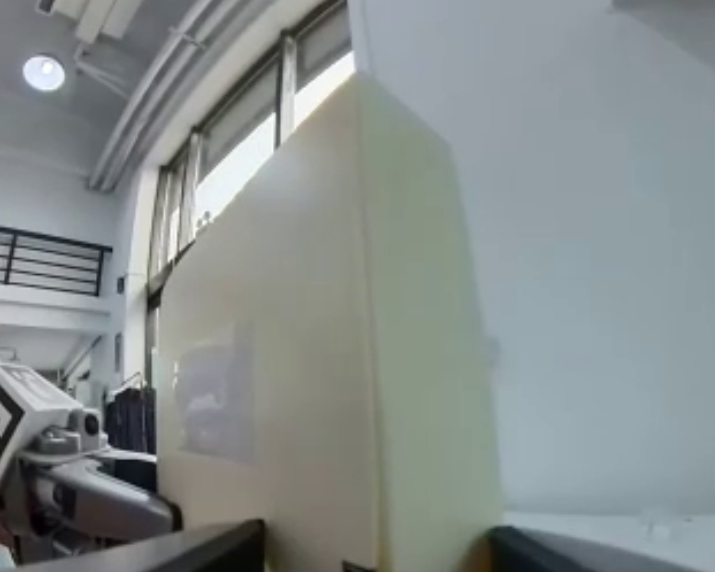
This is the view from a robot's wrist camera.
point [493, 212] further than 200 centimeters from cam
No.
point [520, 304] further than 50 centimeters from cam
Yes.
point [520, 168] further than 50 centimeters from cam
Yes.
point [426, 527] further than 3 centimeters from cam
Yes.
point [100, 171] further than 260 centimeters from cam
Yes.
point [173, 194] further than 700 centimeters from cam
No.
